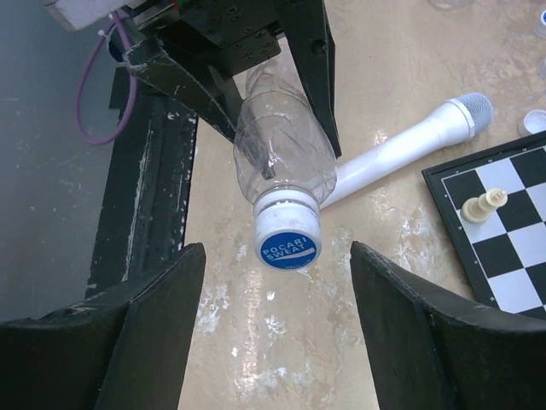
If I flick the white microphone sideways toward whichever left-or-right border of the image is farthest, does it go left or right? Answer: left
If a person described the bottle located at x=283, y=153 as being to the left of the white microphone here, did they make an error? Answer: no
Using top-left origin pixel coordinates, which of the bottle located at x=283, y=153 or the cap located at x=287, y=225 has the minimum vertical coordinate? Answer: the bottle
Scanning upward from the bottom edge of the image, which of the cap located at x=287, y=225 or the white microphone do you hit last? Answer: the white microphone
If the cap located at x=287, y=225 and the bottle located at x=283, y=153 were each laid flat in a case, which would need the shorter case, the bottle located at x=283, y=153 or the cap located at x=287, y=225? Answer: the cap
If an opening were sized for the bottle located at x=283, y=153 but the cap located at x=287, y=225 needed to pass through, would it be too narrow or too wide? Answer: too wide
